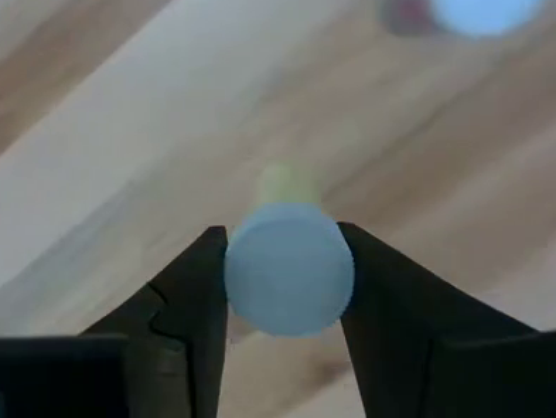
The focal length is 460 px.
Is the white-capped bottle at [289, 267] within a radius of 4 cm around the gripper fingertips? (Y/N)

Y

